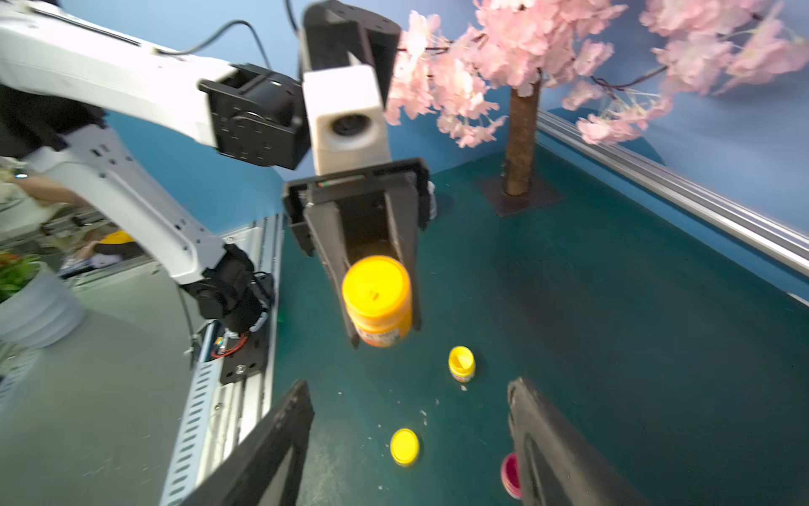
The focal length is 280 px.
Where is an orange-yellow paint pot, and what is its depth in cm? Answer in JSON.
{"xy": [377, 296], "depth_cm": 13.0}
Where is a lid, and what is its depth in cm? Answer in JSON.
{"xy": [405, 440], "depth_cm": 34.5}
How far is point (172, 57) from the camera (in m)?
0.251
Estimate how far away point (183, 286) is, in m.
0.415
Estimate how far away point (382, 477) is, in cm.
32.9
